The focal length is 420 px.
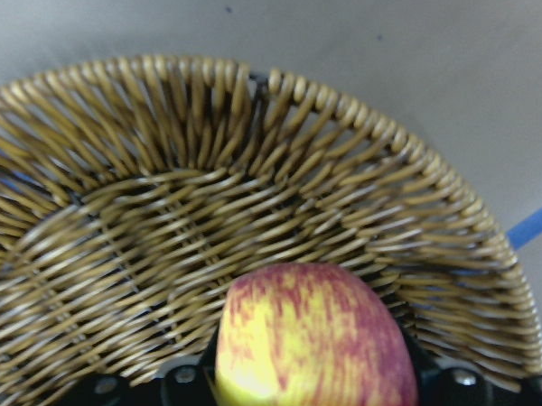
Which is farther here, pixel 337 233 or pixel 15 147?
pixel 337 233

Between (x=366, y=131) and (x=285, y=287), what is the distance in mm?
65

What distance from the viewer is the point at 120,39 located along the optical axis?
179 mm

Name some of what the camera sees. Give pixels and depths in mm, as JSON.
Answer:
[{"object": "yellow-streaked red apple", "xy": [310, 344], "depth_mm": 115}]

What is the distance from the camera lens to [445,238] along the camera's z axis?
17.0cm

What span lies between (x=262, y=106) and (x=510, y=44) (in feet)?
0.393

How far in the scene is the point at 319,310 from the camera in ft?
0.404

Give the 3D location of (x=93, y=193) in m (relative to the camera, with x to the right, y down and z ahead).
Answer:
(-0.073, -0.004, 0.172)

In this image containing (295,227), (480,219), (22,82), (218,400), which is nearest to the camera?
(218,400)

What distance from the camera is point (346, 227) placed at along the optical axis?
0.597 ft

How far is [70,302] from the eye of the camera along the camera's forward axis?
0.178m

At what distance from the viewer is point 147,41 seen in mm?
179

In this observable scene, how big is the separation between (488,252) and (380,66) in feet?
0.297

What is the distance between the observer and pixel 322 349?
0.115 m

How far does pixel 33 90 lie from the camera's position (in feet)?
0.460

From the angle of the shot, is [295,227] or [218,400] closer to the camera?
[218,400]

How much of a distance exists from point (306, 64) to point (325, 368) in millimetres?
128

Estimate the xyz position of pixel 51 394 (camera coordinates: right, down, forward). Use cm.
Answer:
(-9.5, 8.3, 18.1)
